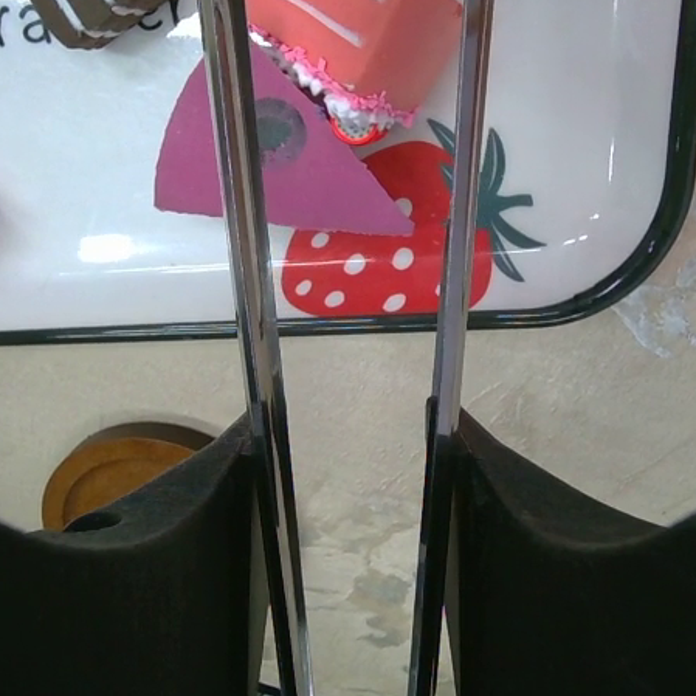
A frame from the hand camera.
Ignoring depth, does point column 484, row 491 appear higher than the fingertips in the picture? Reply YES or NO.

NO.

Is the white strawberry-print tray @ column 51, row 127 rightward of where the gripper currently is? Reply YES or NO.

NO.

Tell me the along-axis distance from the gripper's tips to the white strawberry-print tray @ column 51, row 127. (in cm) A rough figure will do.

10

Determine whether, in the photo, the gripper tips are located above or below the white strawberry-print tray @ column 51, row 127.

Below.

